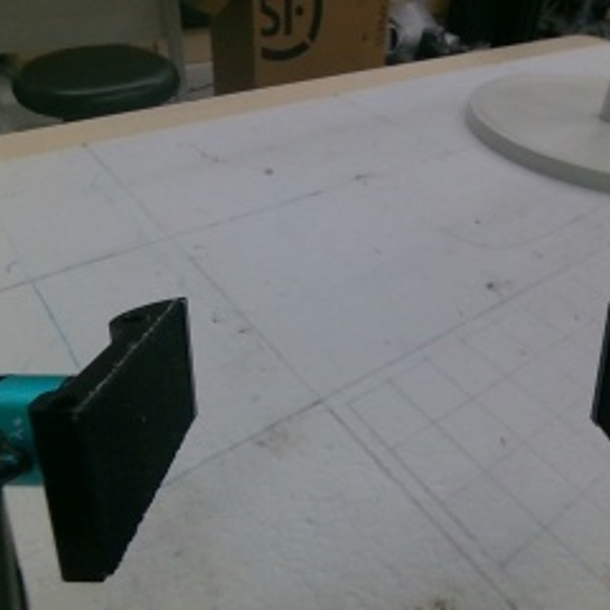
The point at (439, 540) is 0 mm above the table.
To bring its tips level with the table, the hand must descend 76 mm.
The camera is 152 mm above the table.
